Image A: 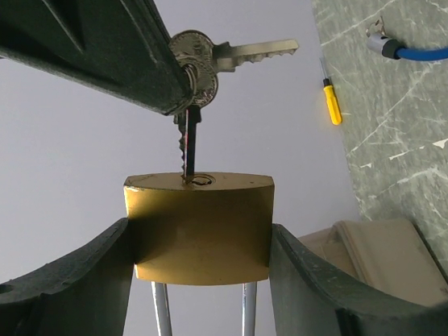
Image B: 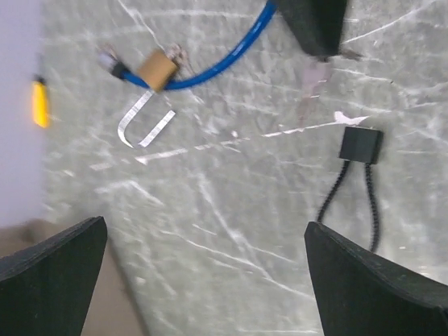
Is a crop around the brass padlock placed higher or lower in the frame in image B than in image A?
Higher.

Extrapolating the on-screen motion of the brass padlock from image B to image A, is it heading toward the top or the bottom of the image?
The bottom.

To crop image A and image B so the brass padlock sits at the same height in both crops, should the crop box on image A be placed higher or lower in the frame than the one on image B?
Lower.

